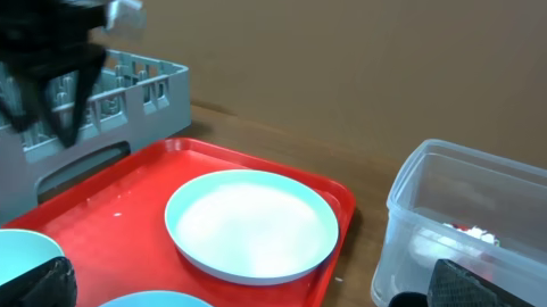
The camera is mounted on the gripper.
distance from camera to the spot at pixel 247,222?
16.3 inches

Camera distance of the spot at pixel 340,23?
22.4 inches

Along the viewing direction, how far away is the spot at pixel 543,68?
19.2 inches

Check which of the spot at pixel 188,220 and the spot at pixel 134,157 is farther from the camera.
the spot at pixel 134,157

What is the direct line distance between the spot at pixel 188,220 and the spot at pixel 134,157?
5.7 inches

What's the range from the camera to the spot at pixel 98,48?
9.5 inches

